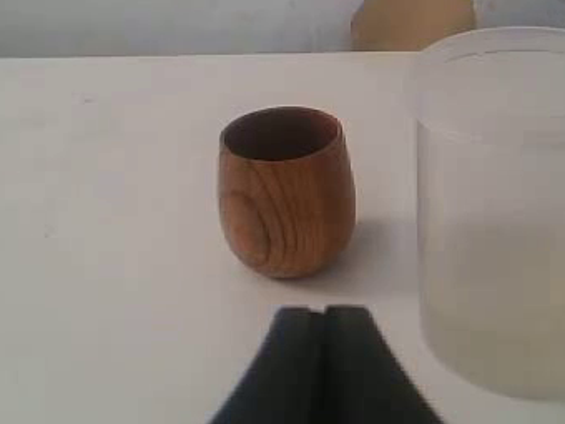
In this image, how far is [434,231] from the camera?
0.354m

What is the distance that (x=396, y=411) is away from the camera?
0.291ft

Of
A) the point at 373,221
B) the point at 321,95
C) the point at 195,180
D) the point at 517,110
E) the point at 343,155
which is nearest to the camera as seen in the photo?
the point at 517,110

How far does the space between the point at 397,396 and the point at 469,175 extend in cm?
23.7

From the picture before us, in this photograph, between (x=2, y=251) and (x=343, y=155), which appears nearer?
(x=343, y=155)

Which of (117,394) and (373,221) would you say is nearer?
(117,394)

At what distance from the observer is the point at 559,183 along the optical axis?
31.0 centimetres

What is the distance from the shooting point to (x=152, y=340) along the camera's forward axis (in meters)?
0.422

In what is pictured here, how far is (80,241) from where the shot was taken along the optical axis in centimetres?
49.3

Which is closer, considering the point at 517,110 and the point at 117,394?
the point at 517,110

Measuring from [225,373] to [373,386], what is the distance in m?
0.313

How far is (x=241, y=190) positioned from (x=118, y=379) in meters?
0.107

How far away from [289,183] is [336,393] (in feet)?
1.010

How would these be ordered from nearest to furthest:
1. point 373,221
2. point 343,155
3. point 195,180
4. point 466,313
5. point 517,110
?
point 517,110 → point 466,313 → point 343,155 → point 373,221 → point 195,180

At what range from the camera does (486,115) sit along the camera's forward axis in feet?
1.030

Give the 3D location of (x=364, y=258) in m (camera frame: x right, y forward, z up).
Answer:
(0.046, 0.459, -0.026)

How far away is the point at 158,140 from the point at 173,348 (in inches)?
8.33

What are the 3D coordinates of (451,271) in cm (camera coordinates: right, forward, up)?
(7.4, 35.9, -2.6)

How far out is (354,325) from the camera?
0.371ft

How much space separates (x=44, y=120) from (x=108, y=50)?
0.505 ft

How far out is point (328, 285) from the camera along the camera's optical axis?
1.455 feet

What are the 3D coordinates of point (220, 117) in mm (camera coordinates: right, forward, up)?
(-47, 613, 71)

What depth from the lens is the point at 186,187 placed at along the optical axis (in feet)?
1.754
